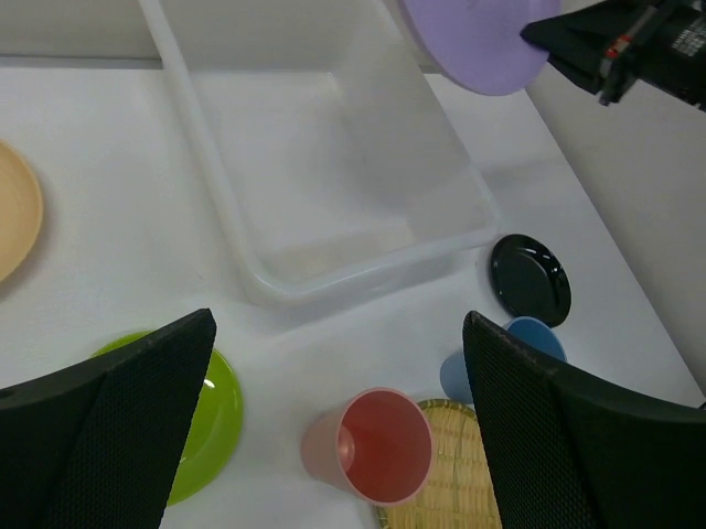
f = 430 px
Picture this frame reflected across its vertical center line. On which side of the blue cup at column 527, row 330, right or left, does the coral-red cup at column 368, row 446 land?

right

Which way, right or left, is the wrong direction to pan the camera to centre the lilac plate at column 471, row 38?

left

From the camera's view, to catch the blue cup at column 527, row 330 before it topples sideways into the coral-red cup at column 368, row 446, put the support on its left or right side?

left

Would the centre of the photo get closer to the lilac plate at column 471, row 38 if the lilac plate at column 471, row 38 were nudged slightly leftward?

yes

